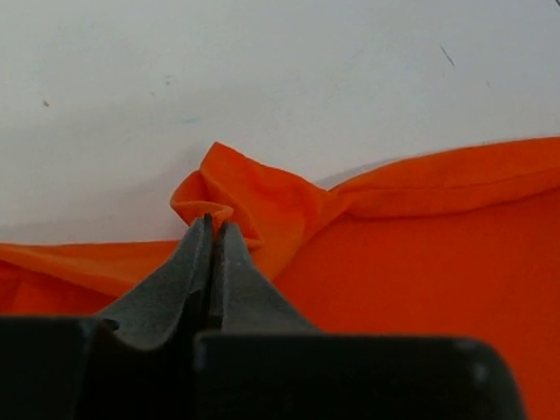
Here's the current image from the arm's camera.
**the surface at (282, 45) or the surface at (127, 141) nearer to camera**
surface at (127, 141)

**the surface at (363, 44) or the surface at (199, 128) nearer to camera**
surface at (199, 128)

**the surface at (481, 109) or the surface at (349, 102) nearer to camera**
surface at (349, 102)

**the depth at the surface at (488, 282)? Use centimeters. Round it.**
40

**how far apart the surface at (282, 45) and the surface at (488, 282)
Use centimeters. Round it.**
24

